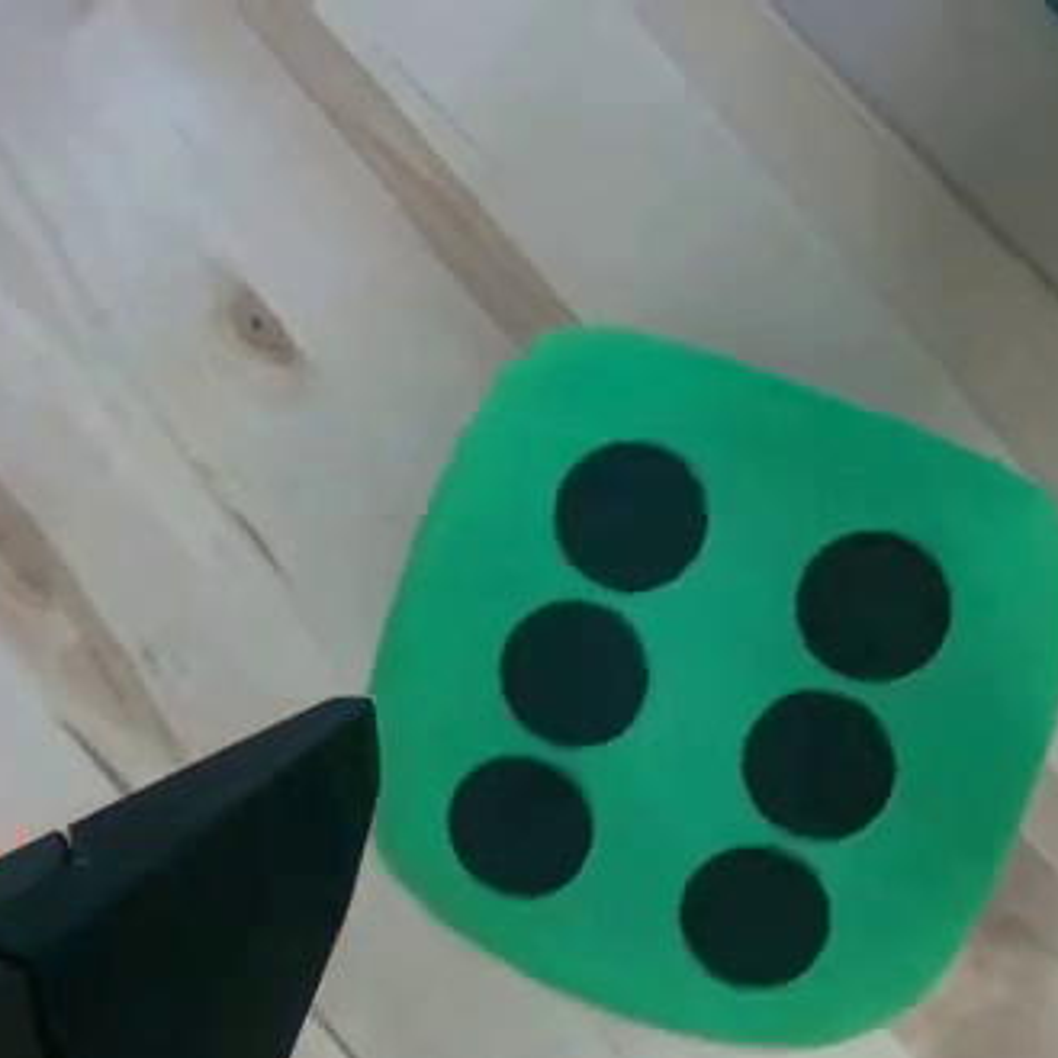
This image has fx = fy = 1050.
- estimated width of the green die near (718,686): 8 cm.
